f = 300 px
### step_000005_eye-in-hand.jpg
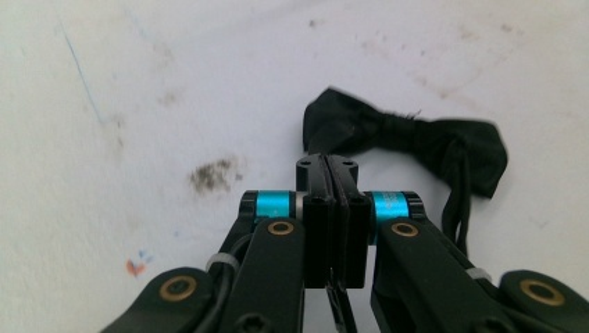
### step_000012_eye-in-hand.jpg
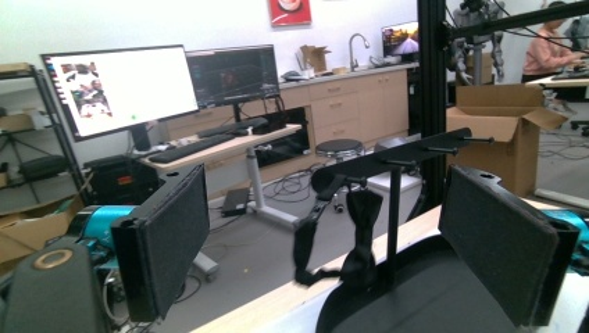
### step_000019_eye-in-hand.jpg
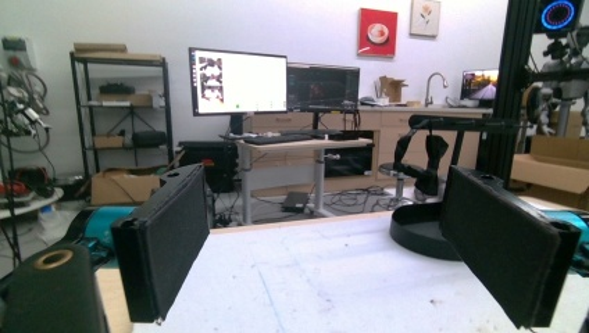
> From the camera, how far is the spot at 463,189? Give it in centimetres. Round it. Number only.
9
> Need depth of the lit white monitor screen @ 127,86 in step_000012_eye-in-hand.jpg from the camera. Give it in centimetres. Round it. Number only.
140
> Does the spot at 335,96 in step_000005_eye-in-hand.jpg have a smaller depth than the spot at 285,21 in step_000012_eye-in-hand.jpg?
yes
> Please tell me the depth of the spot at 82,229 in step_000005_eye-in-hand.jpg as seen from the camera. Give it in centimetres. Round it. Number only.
14
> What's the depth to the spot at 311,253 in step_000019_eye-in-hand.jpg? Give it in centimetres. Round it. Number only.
44
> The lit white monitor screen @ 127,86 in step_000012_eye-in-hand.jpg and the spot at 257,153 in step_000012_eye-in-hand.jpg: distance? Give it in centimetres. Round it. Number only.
141
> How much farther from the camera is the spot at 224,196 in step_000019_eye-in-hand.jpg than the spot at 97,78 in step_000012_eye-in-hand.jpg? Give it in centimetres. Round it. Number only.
156
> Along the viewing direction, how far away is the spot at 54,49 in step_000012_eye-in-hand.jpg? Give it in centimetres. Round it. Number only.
232
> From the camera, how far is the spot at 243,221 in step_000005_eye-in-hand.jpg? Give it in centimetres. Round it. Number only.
8
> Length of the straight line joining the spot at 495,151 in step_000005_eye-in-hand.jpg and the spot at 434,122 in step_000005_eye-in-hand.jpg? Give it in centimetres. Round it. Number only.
3
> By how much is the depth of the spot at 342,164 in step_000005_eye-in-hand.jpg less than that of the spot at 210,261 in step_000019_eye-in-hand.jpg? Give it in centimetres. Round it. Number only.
30
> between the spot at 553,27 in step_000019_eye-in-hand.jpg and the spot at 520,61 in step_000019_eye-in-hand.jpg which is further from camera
spot at 520,61 in step_000019_eye-in-hand.jpg
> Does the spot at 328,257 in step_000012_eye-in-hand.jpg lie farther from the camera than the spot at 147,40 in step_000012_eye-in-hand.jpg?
no
